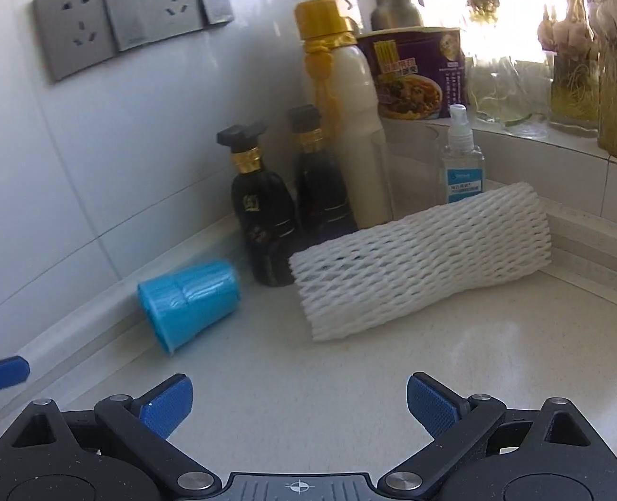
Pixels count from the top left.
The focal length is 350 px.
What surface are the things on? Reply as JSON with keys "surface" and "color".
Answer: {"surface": "countertop", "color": "off-white"}
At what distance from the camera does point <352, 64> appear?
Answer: ~28.5 centimeters.
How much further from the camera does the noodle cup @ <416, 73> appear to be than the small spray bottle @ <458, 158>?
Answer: ~4.3 centimeters.
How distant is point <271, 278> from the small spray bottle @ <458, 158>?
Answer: ~19.8 centimeters.
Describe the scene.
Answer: A pale countertop in a tiled corner holds a bright blue cylindrical item, dark pump bottles, a tall bottle with a yellow top and a roll of white foam netting. A clear bottle stands near the back, and a purple food container and glass jars with plants sit on the ledge behind. The gripper's two open jaws with blue pads are visible at the bottom.
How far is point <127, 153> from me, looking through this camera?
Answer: ~26.3 centimeters.
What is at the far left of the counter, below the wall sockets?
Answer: It is a bright blue, cup-shaped object lying on its side.
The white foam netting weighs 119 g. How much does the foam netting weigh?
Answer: 119 g
